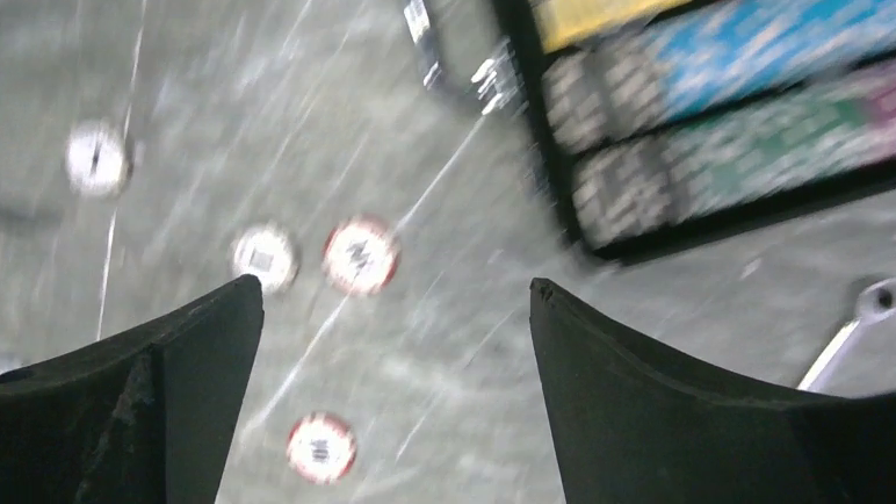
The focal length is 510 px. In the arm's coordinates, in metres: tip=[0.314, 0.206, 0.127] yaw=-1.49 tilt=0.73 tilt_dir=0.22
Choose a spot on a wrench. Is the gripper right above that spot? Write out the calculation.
Wrench: pixel (857, 324)
Where the gripper would land: (432, 224)
Error right in the picture ≈ 0.215 m
Error up in the picture ≈ -0.048 m
Picture right, in the arm's axes = (cos(yaw), sin(yaw)) = (cos(-1.49), sin(-1.49)) = (0.081, -0.997)
Picture up, in the arm's axes = (-sin(yaw), cos(yaw)) = (0.997, 0.081)
Move = error right * picture right + error up * picture up = 0.215 * (0.081, -0.997) + (-0.048) * (0.997, 0.081) = (-0.030, -0.218) m
New position = tip + move = (0.314, 0.206) + (-0.030, -0.218) = (0.284, -0.012) m
Length of the move = sqrt((-0.030)^2 + (-0.218)^2) = 0.220 m
Lined up (within 0.02 m)? 0.220 >= 0.02, so no
